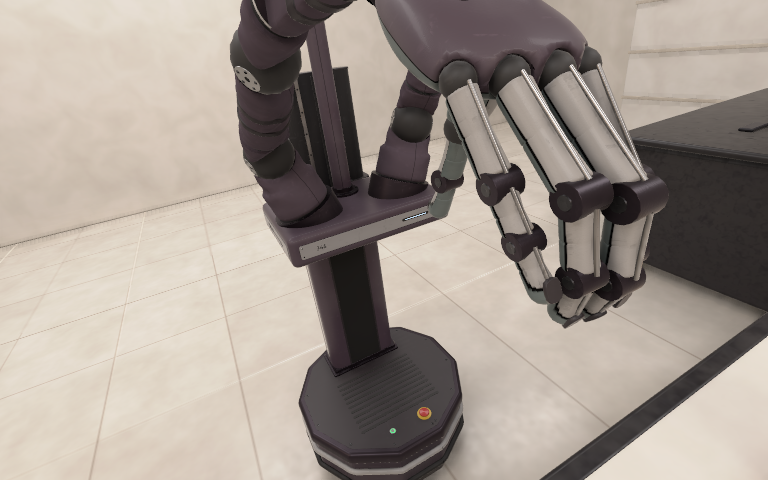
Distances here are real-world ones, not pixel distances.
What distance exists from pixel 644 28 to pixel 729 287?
374.5cm

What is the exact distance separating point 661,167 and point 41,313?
3.98 metres

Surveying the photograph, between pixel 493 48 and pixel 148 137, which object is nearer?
pixel 493 48

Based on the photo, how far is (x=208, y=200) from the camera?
4.46m

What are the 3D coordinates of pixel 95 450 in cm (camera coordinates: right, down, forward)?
(-121.3, 88.5, 157.8)

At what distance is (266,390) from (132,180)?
357.5 cm

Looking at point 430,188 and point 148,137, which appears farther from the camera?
point 148,137

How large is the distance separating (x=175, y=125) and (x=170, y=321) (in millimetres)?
2743

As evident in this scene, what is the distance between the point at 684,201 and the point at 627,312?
0.63m

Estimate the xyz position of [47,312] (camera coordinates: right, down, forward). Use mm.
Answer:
(-2348, 506, 2618)

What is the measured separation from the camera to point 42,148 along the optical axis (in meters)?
3.73

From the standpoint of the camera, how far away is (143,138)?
4085mm

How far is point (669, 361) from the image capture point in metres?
1.63

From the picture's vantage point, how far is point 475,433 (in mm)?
1443

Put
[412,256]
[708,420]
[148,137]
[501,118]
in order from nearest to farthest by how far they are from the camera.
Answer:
[708,420]
[412,256]
[148,137]
[501,118]

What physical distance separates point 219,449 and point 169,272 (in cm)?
184.4

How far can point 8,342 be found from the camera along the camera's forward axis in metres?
2.35

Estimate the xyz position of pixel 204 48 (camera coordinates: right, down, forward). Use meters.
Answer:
(-1.938, -2.067, 4.050)

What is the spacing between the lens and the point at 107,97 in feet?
12.54

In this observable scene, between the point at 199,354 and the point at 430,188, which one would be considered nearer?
the point at 430,188

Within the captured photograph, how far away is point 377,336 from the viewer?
1.48m

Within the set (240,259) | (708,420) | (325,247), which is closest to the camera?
(708,420)

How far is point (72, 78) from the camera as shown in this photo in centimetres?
365.0
